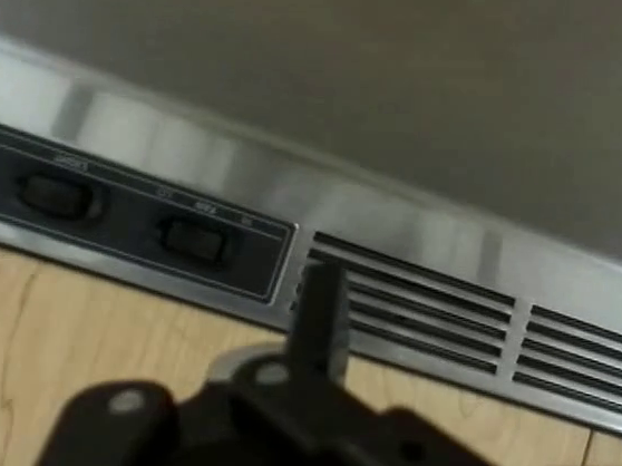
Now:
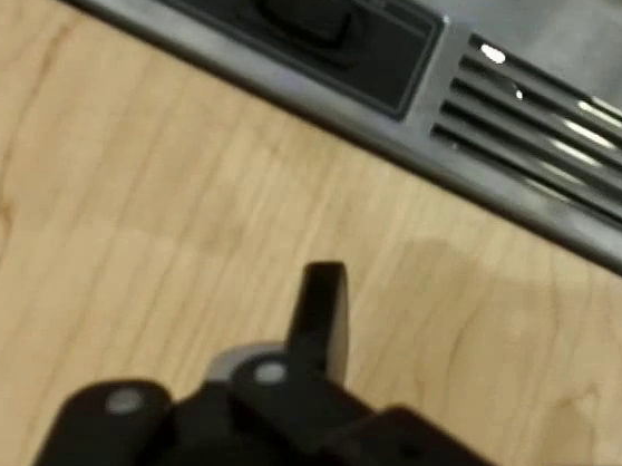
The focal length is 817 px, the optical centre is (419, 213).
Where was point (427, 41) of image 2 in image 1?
[283, 243]
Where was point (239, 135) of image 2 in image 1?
[157, 329]
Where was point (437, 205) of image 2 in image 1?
hidden
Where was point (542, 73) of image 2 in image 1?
[368, 250]
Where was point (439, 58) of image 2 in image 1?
[293, 253]
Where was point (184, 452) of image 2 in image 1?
on the gripper
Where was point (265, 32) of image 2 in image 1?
[168, 256]
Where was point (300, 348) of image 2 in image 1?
on the gripper
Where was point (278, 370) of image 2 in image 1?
on the gripper
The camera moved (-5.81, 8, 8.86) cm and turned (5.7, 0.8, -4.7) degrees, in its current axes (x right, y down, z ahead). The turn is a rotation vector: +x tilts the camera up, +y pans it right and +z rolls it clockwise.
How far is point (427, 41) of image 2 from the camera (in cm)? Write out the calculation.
In image 1: (283, 243)
Lens distortion: small
Corrected for the turn = (283, 243) rotated by (-5.7, -0.8, 4.7) degrees = (265, 313)
Disparity in y = 313 - 41 = 272 px
Pixels from centre = 313 - 213 = 100 px
Depth = (focal length × move down - pixels from centre × move ahead) / disparity = (817 × 8 - 100 × 8.86) / 272 = (6536 - 886) / 272 = 5650 / 272 = 20.8 cm
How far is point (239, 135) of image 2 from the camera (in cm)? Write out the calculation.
In image 1: (157, 329)
Lens distortion: small
Corrected for the turn = (157, 329) rotated by (-5.7, -0.8, 4.7) degrees = (127, 391)
Disparity in y = 391 - 135 = 256 px
Pixels from centre = 391 - 213 = 178 px
Depth = (focal length × move down - pixels from centre × move ahead) / disparity = (817 × 8 - 178 × 8.86) / 256 = (6536 - 1577.08) / 256 = 4958.92 / 256 = 19.4 cm
